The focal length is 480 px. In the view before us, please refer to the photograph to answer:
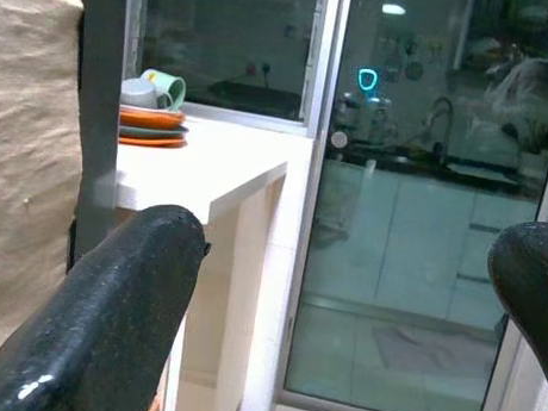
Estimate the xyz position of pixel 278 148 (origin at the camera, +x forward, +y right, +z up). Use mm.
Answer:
(1130, 10, 134)

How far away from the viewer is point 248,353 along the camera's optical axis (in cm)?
121.2

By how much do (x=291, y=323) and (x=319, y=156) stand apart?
45.7 cm

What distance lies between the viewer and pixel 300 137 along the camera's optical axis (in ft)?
3.674

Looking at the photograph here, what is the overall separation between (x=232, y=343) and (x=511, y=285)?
100.7 cm

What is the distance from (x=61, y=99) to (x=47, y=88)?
20 millimetres

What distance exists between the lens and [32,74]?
1.264ft

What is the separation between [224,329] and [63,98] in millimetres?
642

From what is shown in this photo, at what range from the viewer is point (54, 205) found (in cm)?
44.1

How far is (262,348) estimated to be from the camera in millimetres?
1230

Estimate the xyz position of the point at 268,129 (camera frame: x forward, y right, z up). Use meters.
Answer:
(1.171, -0.012, 0.185)

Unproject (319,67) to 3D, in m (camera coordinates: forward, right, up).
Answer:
(1.134, 0.109, 0.328)

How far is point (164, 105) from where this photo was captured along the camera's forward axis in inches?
41.64

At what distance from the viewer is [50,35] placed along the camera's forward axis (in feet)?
1.300

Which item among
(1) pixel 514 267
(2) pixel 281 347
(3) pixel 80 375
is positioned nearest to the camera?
(3) pixel 80 375

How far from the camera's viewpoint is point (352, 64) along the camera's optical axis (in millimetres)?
1172

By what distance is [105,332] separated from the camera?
0.210 feet

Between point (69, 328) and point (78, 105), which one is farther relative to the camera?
point (78, 105)

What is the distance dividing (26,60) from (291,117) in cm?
85.5

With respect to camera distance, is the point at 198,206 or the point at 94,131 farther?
the point at 198,206

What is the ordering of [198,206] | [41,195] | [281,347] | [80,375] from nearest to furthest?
[80,375]
[41,195]
[198,206]
[281,347]

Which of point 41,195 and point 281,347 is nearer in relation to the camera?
point 41,195
